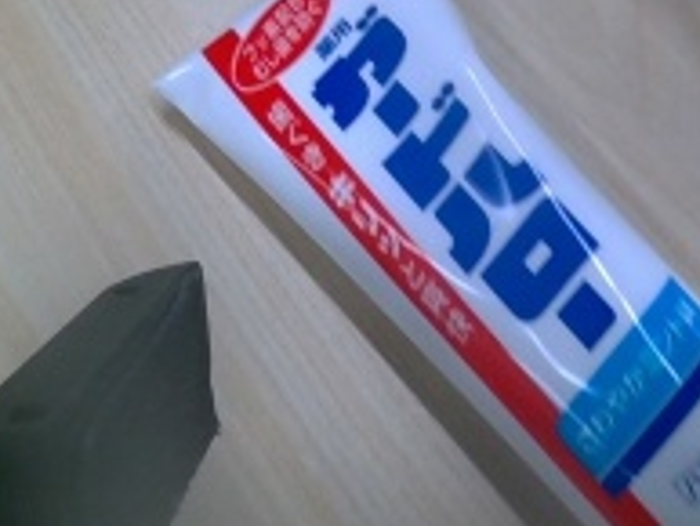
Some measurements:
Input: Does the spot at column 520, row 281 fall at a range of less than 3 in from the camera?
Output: no
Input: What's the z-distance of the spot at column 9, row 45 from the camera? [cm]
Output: about 17.5 cm
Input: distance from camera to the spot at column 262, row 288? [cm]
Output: about 15.9 cm
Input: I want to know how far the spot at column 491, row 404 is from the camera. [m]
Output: about 0.128 m
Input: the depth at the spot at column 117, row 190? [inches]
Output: about 6.5 in
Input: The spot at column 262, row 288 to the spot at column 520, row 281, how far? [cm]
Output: about 5.7 cm
